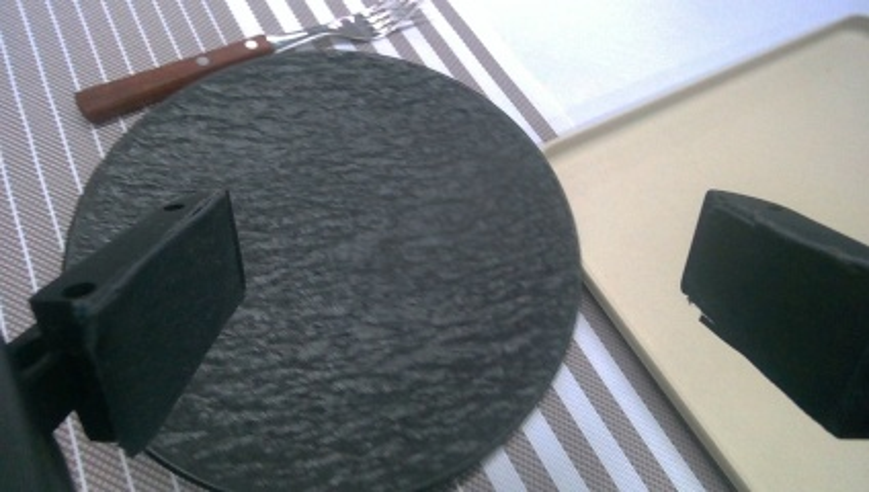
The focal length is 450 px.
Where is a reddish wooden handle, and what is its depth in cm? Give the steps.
Location: (109, 99)
Edges: (81, 109), (271, 46)
Apparent size = sqrt((271 - 81)^2 + (109 - 46)^2) = 200 px
Real size: about 9.7 cm
Depth = focal length * real size / apparent size = 450 * 9.7 / 200 = 21.8 cm
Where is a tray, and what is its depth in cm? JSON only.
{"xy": [759, 134], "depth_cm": 28.6}
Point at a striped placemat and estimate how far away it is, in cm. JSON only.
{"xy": [605, 439], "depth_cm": 18.9}
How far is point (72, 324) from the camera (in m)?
0.052
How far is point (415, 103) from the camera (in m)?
0.233
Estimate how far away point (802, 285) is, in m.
0.069
